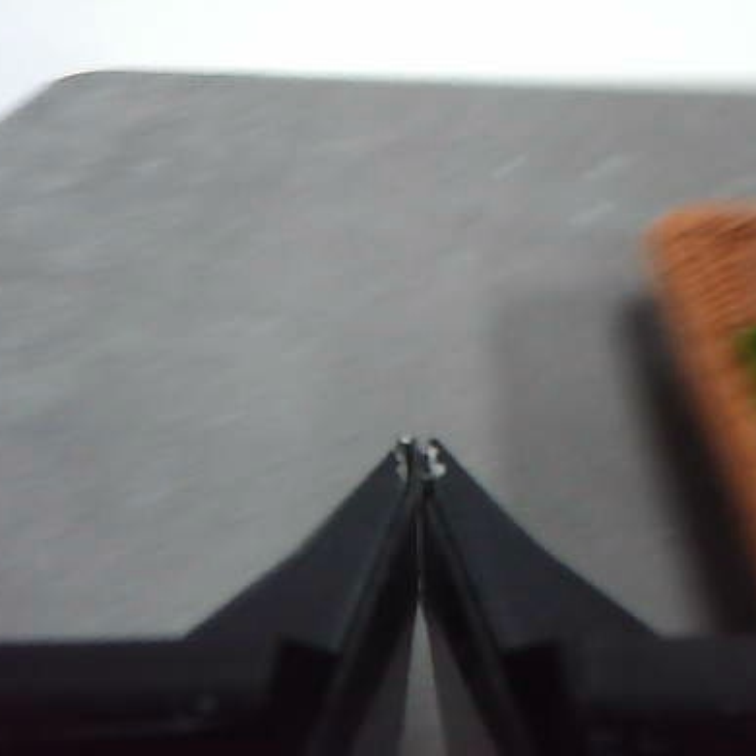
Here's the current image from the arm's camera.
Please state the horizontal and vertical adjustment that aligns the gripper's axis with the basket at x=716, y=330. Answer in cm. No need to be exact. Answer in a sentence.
Move 10 cm to the right and 5 cm down.
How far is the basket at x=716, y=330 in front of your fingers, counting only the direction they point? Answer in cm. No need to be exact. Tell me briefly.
17 cm forward.
